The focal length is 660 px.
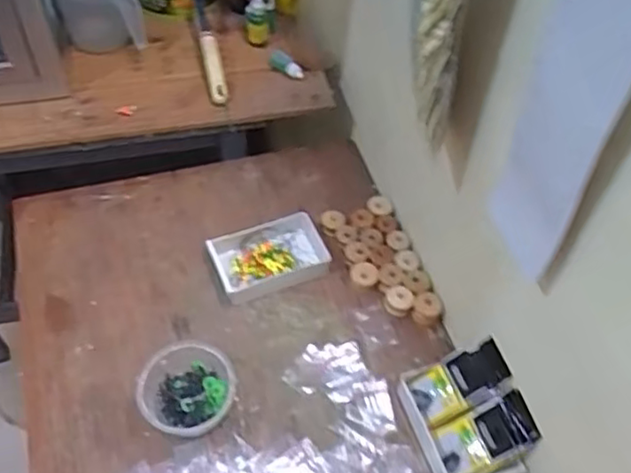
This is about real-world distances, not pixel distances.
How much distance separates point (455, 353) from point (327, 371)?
0.150 metres

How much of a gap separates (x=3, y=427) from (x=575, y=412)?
126.9 cm

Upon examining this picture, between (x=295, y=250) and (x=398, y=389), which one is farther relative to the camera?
(x=295, y=250)

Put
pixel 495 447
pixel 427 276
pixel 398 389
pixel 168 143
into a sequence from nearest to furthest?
1. pixel 495 447
2. pixel 398 389
3. pixel 427 276
4. pixel 168 143

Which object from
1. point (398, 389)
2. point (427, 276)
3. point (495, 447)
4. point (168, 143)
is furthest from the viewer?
point (168, 143)

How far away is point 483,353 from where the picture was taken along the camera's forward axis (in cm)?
71.8

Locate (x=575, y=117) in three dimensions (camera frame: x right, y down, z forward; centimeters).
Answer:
(18.1, -8.3, 46.1)

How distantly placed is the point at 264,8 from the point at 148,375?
1.883ft

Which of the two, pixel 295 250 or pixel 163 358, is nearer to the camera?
pixel 163 358

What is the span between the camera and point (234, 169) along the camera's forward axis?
3.151 feet

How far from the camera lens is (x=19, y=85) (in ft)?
2.880

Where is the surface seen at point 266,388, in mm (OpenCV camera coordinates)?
(-57, 175, 753)

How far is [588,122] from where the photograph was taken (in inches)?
17.67

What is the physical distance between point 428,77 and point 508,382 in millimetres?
329

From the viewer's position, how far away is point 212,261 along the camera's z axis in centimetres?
83.1

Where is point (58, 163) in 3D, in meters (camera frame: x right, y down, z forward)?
(-0.365, -0.104, 0.926)

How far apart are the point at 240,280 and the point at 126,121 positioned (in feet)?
0.901

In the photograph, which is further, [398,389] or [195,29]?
[195,29]

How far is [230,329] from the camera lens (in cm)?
80.3

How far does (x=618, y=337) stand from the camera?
0.578m

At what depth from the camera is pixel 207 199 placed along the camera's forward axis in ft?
3.028

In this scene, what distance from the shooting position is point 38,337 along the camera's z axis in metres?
0.771

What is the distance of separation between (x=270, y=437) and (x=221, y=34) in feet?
2.043
